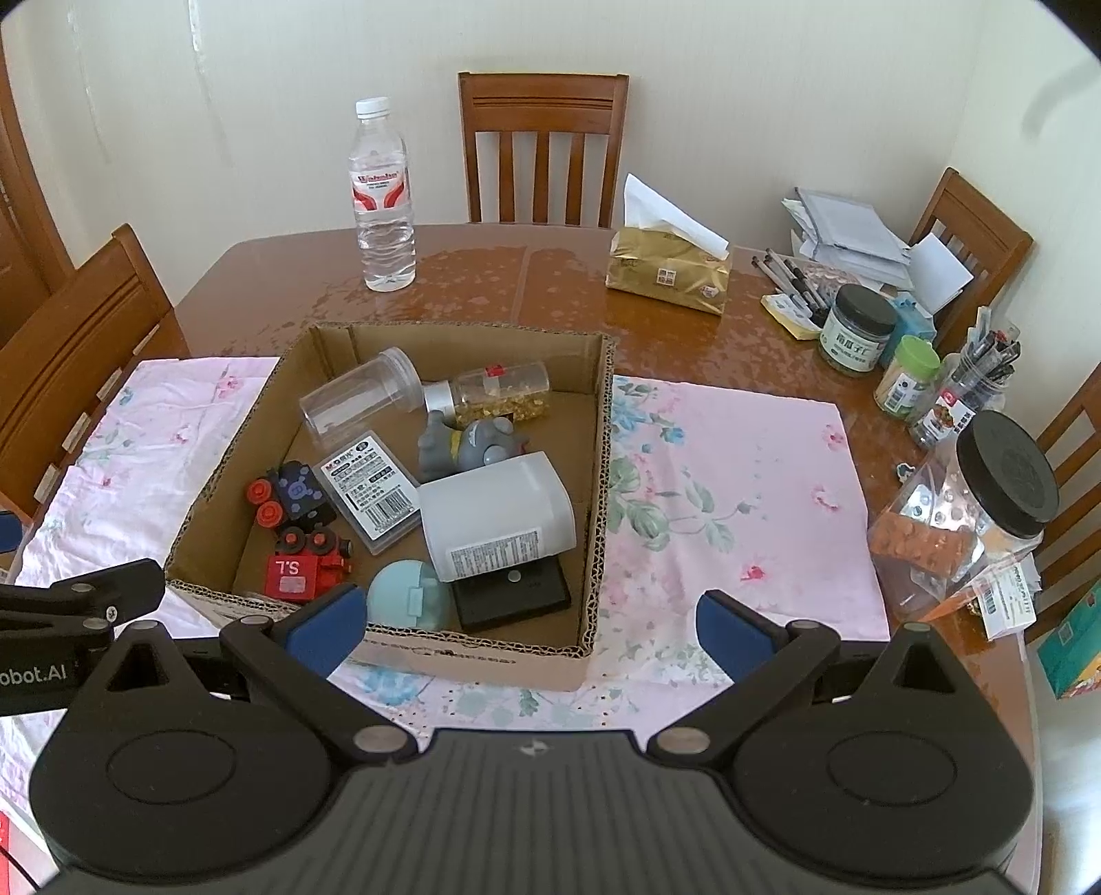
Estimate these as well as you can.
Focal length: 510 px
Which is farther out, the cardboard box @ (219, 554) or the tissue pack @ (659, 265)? the tissue pack
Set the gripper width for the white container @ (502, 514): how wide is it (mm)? approximately 82 millimeters
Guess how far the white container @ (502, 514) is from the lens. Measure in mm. approximately 282 millimeters
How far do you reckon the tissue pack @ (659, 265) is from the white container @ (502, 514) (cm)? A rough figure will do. approximately 35 centimeters
